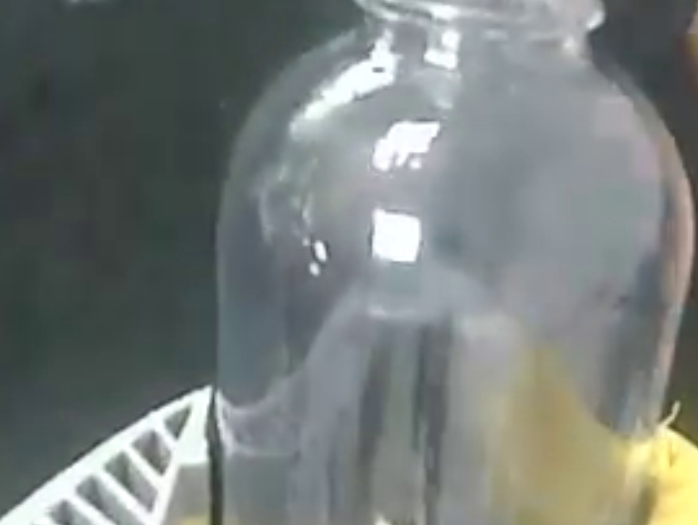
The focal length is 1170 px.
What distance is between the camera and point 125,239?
11.29 inches

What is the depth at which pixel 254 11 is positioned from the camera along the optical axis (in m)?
0.313

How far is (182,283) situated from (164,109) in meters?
0.049

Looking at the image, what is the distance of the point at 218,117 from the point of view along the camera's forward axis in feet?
0.986

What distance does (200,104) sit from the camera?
302 millimetres

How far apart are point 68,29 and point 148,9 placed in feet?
0.071

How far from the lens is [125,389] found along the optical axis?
27.2cm

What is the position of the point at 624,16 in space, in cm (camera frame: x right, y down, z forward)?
(7.3, -6.5, 30.9)

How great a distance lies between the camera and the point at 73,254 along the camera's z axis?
286mm

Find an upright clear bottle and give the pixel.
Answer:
(451, 184)

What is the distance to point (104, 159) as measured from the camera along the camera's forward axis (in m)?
0.296

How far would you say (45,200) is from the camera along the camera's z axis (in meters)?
0.292

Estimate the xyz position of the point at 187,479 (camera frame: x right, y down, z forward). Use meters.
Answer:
(-0.016, 0.021, 0.114)
